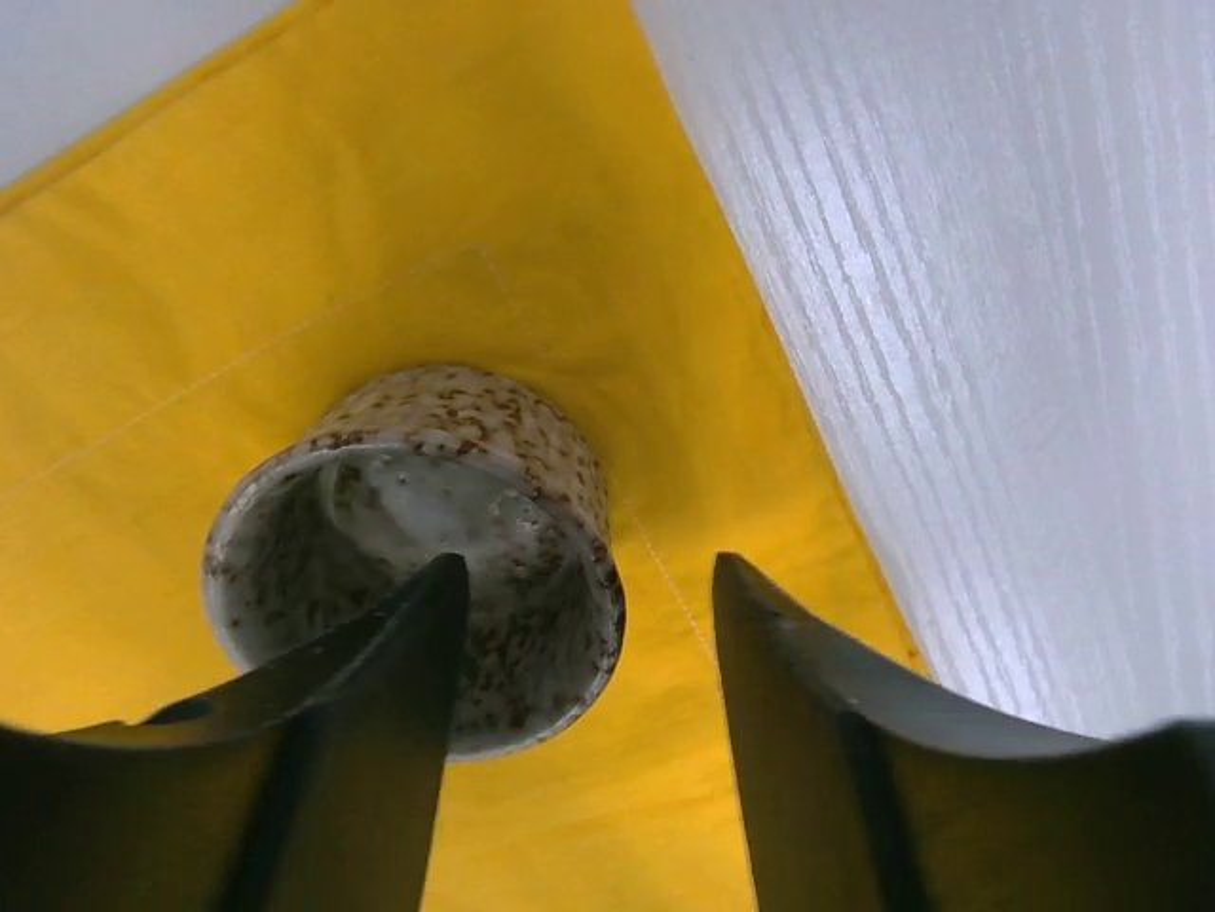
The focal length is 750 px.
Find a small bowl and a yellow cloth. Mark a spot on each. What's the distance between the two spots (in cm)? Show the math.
Small bowl: at (382, 502), depth: about 15.7 cm
Yellow cloth: at (386, 185), depth: about 13.1 cm
Gap across the image: about 5.8 cm
Depth gap = 15.7 - 13.1 = 2.6 cm
Total distance = sqrt(gap across the image^2 + depth gap^2) = sqrt(5.8^2 + 2.6^2) = 6.4 cm
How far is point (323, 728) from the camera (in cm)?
7.2
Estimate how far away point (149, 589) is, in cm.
17.3
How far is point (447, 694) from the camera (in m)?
0.128
